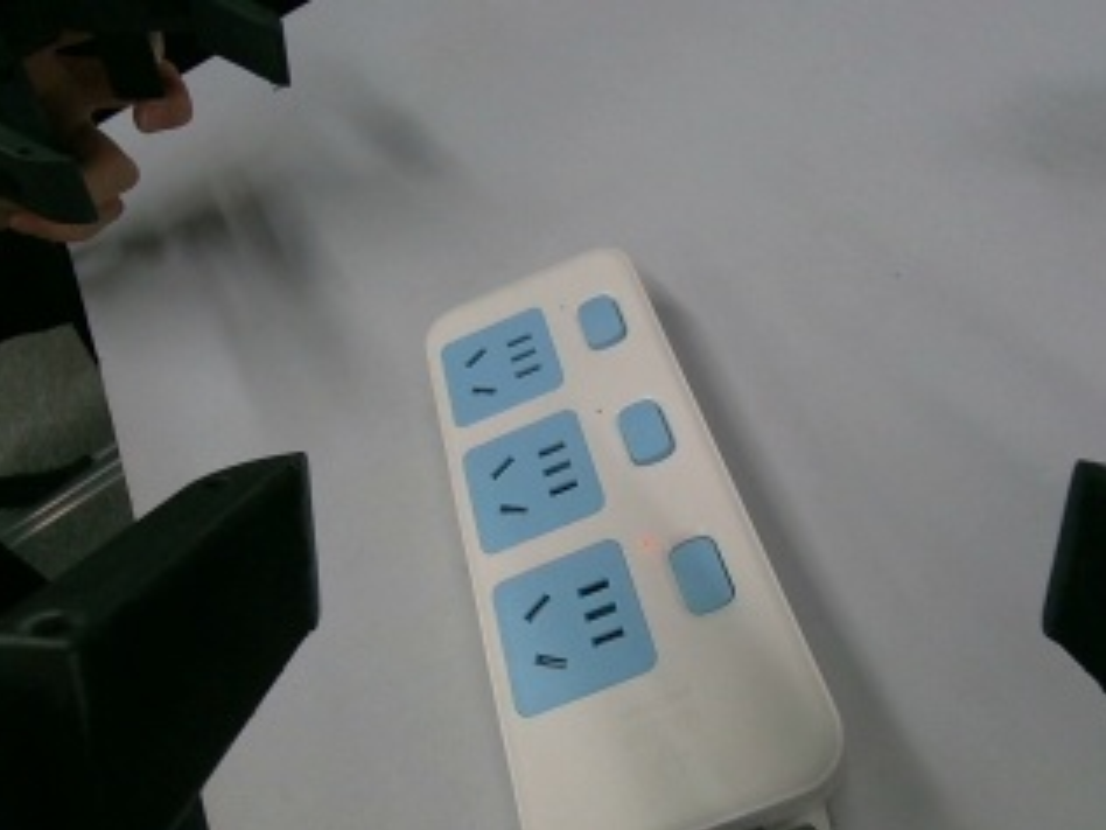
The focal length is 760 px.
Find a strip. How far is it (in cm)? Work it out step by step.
Pixel: (621, 534)
Endpoints: (475, 592), (756, 535)
Size in the image = √((756 - 475)² + (592 - 535)²) = 287 px
Actual size ≈ 7.1 cm
Distance from the camera = focal length × actual size / size in the image = 760 × 7.1 / 287 = 18.8 cm
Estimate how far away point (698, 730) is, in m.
0.16
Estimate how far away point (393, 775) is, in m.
0.20
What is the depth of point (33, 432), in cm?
146.0
